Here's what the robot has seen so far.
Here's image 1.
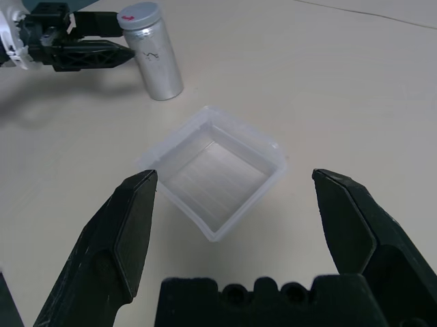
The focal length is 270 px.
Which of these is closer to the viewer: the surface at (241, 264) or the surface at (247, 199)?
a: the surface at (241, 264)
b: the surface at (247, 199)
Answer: a
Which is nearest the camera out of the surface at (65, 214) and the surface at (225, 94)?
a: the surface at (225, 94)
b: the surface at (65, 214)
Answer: b
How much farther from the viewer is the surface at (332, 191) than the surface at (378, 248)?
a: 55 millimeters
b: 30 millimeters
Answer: b
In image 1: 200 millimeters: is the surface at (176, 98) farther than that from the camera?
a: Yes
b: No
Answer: a
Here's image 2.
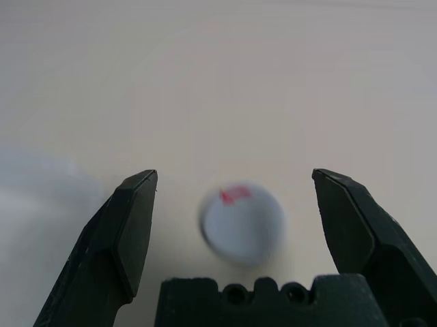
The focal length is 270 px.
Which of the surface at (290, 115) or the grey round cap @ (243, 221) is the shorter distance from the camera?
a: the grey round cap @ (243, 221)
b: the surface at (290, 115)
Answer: a
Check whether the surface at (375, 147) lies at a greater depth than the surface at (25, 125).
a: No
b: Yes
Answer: a
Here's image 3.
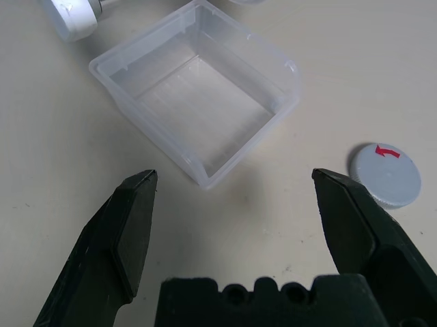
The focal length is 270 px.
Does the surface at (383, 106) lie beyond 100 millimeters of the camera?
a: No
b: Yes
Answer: b
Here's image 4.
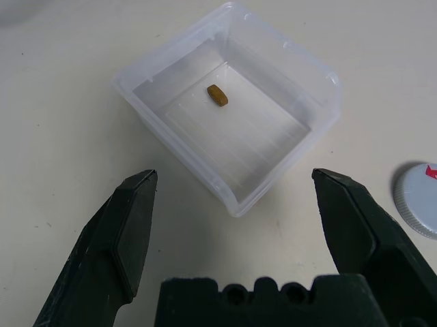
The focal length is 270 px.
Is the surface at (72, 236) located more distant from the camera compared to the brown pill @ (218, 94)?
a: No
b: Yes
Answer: a
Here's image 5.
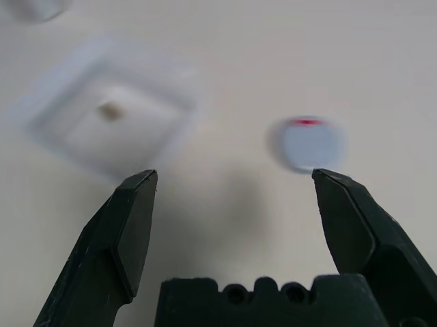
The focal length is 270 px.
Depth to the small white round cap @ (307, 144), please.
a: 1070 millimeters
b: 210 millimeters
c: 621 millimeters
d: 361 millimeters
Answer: b
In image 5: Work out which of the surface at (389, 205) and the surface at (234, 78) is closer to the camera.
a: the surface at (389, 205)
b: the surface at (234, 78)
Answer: a
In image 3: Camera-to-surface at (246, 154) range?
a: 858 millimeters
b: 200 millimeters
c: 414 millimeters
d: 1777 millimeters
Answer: b
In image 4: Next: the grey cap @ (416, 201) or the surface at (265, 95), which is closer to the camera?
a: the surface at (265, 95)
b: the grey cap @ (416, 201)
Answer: b
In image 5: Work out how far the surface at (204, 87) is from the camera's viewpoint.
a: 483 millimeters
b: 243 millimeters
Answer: b
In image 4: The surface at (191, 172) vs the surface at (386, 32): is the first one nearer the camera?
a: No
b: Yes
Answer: b
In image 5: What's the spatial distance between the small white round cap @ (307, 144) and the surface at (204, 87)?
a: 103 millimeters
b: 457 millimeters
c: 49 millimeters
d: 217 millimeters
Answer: a
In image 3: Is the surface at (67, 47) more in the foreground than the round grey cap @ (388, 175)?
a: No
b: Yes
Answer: a
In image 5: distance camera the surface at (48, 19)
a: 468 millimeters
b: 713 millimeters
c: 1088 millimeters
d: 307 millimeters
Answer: d
